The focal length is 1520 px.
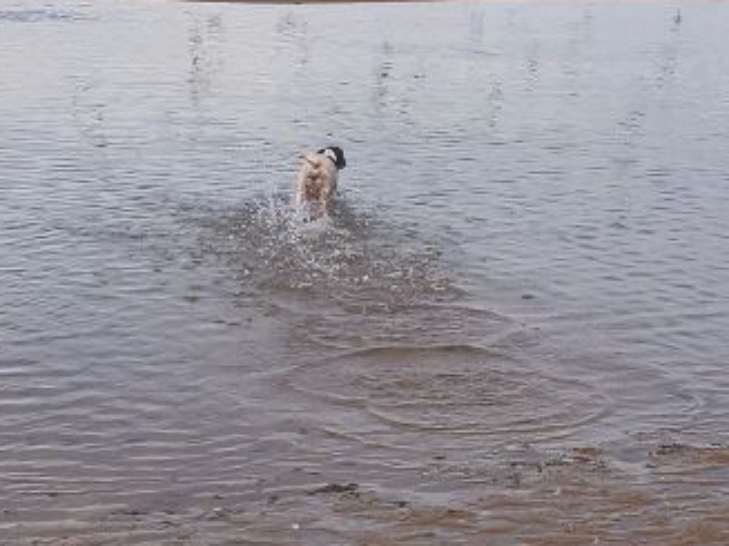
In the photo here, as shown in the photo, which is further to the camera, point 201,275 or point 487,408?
point 201,275

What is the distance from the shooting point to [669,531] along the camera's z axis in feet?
31.5

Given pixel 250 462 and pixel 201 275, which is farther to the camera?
pixel 201 275

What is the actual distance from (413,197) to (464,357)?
22.3 feet

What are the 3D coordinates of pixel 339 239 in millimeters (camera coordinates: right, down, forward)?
(-270, -389, 17719)

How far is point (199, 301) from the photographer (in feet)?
49.9

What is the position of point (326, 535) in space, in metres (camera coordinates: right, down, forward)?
(-0.23, 1.67, 9.73)

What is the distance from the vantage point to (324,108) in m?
27.2

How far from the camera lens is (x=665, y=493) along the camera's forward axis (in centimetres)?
1023

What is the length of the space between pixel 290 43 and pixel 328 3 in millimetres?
10933

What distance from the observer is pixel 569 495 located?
33.7ft

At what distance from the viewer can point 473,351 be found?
44.2ft

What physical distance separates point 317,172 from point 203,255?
7.02 feet

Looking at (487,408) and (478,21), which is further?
(478,21)

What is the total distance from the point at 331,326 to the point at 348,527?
4.65 meters

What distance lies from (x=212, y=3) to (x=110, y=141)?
78.7ft

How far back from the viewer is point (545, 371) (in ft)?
42.4

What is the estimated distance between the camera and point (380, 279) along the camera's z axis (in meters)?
15.9

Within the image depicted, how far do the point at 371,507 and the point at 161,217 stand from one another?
9.30 metres

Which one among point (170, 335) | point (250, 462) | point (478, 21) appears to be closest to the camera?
point (250, 462)

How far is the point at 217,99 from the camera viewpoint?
1105 inches

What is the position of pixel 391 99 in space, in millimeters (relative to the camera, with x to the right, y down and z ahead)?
(514, -3210, 28072)

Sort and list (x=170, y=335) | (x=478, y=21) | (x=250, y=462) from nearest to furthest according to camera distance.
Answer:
(x=250, y=462)
(x=170, y=335)
(x=478, y=21)
